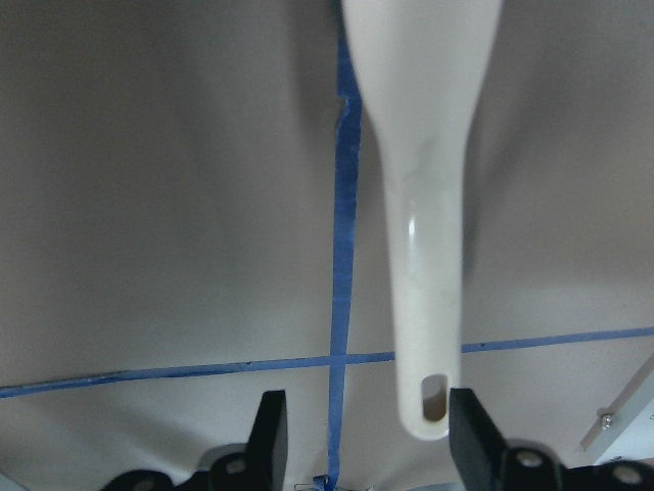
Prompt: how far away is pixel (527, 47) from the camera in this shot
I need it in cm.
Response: about 17.3 centimetres

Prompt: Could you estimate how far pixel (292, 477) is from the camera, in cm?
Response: about 41.1 centimetres

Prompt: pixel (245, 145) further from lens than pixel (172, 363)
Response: no

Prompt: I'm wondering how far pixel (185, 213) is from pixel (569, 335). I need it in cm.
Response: about 25.1 centimetres

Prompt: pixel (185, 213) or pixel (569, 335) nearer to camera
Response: pixel (185, 213)

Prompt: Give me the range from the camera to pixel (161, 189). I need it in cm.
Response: about 19.6 centimetres

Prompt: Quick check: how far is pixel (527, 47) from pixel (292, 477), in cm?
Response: about 37.6 centimetres

